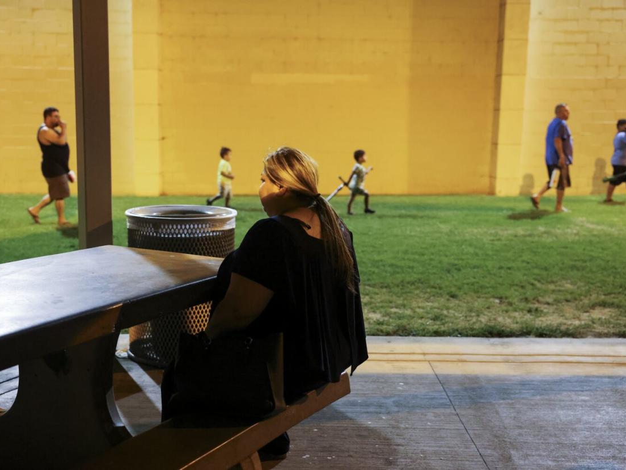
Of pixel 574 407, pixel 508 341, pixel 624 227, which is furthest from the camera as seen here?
pixel 624 227

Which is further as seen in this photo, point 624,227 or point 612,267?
point 624,227

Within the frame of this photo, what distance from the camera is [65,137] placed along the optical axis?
1019 cm

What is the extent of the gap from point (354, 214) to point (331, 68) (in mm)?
4451

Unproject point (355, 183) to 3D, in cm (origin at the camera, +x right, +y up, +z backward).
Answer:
(74, 90, -1201)

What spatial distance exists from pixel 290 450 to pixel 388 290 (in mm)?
3582

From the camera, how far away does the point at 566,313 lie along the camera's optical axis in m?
5.88

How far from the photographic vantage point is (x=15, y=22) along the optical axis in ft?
46.1

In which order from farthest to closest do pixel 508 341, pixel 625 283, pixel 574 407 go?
pixel 625 283
pixel 508 341
pixel 574 407

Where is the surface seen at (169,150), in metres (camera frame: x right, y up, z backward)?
(-3.11, 1.83, -14.96)

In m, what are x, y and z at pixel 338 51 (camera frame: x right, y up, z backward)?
(0.55, 3.99, -15.10)

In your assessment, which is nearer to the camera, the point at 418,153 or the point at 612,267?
the point at 612,267

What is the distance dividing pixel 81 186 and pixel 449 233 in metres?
6.99

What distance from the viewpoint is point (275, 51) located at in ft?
49.1

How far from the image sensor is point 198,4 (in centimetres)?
1469

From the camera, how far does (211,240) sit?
14.0 feet

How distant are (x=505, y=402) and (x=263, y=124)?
12028mm

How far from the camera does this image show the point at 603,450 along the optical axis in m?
3.18

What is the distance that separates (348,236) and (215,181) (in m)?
12.5

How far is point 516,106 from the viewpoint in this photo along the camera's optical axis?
15.1 m

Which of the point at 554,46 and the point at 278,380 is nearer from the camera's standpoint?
the point at 278,380

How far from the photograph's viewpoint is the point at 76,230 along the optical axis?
10.0m

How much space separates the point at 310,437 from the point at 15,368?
1.90m
